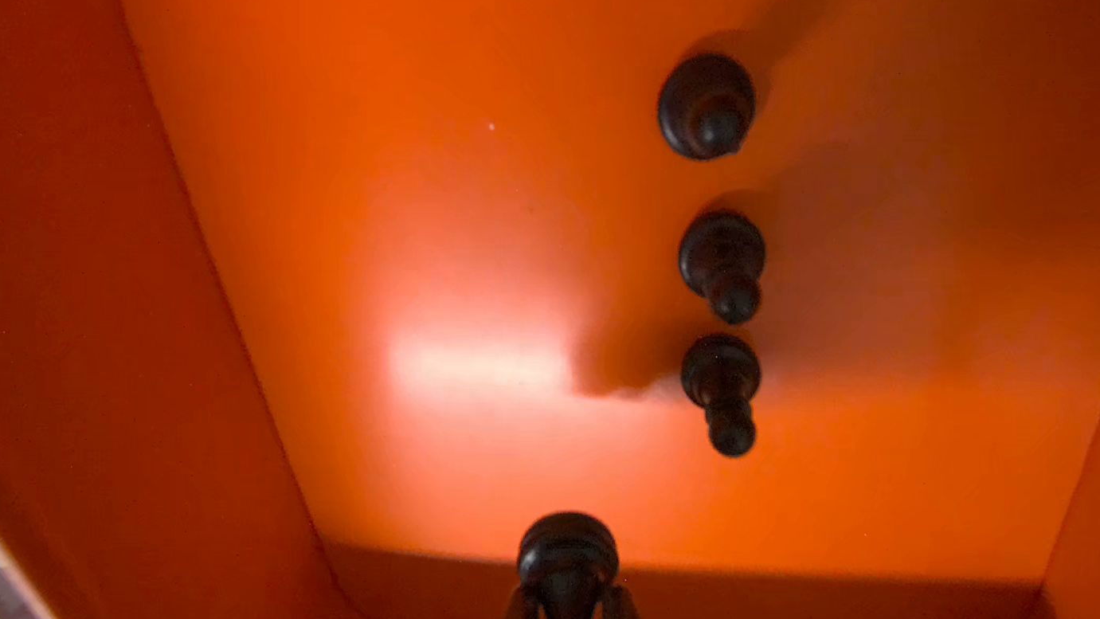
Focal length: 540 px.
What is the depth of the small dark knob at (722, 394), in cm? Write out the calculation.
Real size ≈ 1.3 cm
Edge pixels: (685, 392), (751, 397)
Size in pixels = √((751 − 685)² + (397 − 392)²) = 66 px
Depth = focal length × real size ÷ size in pixels = 540 × 1.3 ÷ 66 = 10.6 cm
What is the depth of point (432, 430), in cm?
13.0
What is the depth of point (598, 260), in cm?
10.7
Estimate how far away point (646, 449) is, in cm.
12.4
